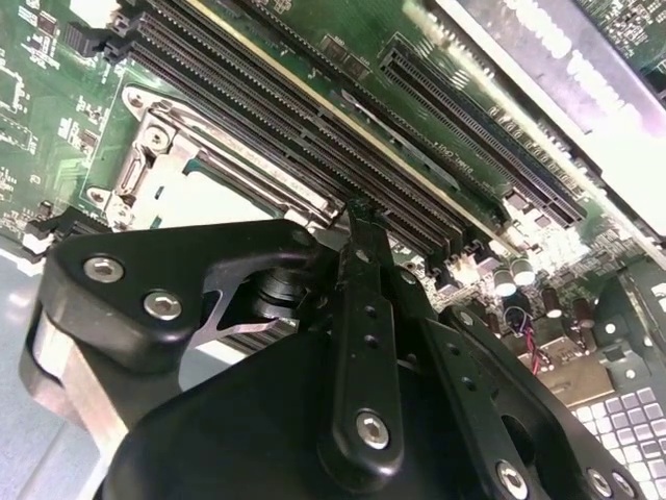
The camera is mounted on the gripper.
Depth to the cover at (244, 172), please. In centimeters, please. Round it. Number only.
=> 16
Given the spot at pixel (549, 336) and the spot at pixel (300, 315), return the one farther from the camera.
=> spot at pixel (549, 336)
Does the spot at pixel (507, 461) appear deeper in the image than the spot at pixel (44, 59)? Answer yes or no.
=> No
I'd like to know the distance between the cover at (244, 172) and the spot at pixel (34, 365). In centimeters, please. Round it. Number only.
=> 10
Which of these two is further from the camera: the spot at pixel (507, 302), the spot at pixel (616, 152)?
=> spot at pixel (507, 302)
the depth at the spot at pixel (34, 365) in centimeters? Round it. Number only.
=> 8
